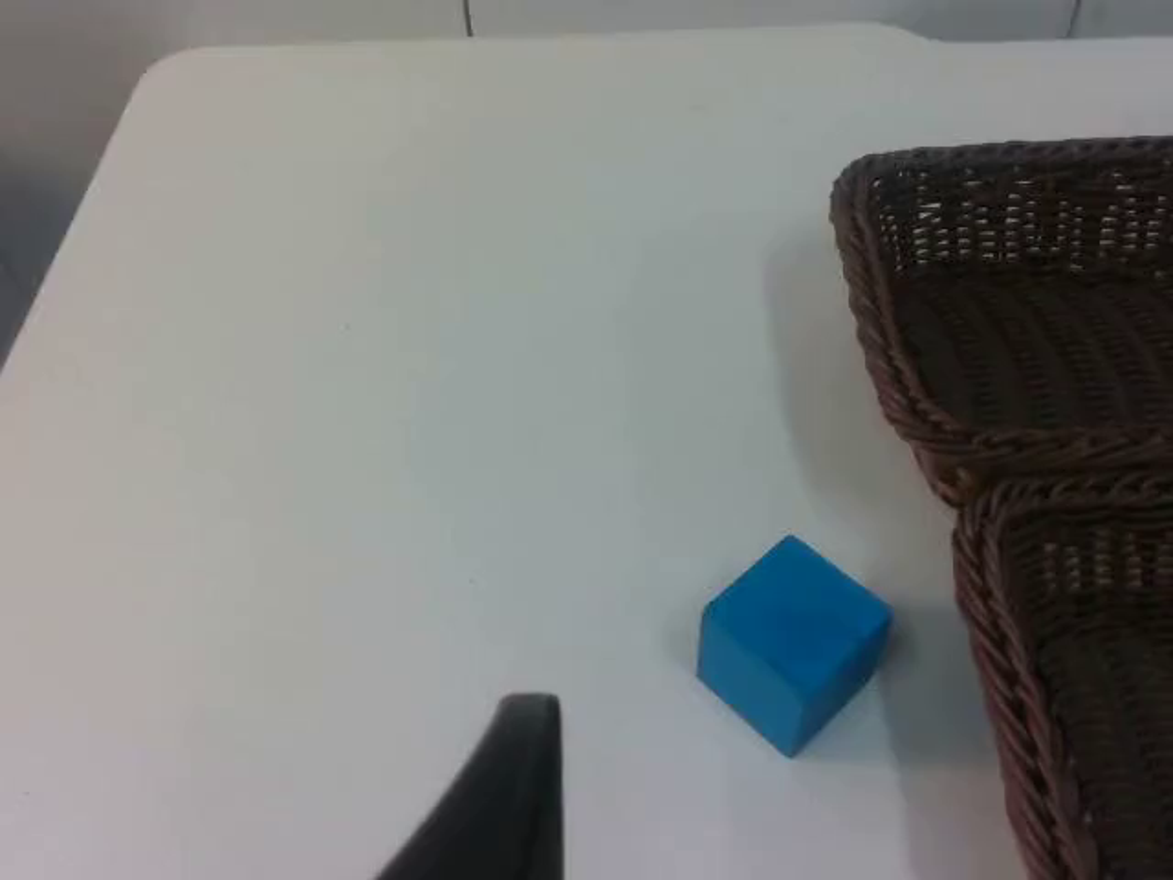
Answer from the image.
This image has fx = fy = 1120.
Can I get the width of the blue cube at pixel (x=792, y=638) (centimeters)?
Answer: Maybe 6.3 centimeters.
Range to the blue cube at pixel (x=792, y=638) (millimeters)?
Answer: Close to 393 millimeters.
